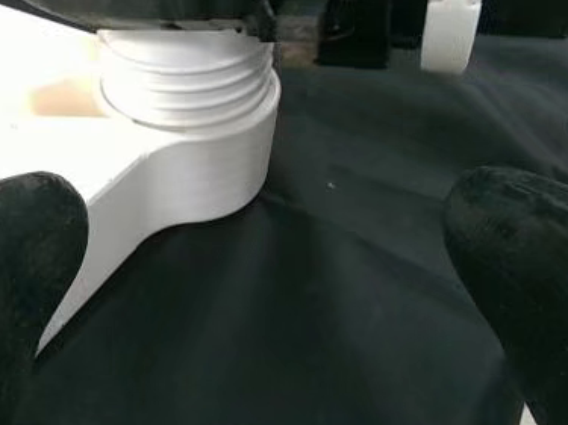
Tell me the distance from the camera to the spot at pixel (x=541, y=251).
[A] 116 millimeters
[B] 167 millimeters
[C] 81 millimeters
C
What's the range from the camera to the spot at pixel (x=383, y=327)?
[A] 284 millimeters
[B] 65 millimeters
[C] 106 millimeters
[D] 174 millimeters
D
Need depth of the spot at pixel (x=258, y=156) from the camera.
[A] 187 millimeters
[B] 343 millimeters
A
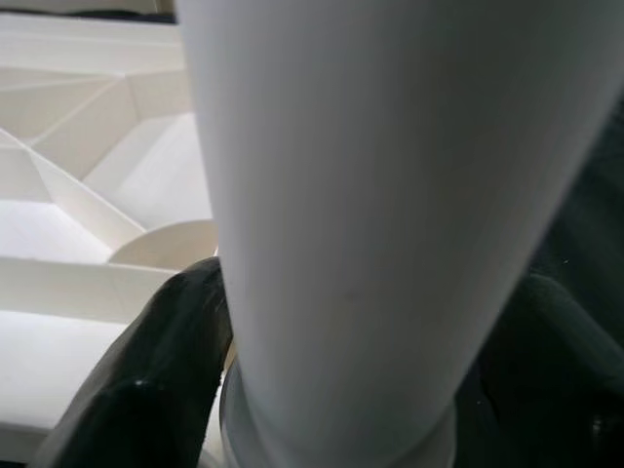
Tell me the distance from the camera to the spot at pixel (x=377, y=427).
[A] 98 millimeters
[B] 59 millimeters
B
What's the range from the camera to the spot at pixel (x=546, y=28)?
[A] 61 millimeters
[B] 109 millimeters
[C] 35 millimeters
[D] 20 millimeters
C
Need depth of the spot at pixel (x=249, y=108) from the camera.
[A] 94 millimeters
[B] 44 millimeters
B
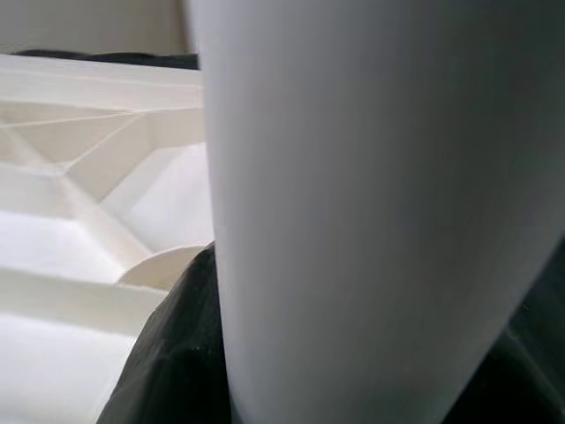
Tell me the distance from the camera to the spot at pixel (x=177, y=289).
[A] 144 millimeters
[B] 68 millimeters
B
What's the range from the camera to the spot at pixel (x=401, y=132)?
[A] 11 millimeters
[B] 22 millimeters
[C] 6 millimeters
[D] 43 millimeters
D
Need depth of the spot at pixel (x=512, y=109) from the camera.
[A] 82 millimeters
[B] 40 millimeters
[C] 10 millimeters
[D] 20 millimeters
B
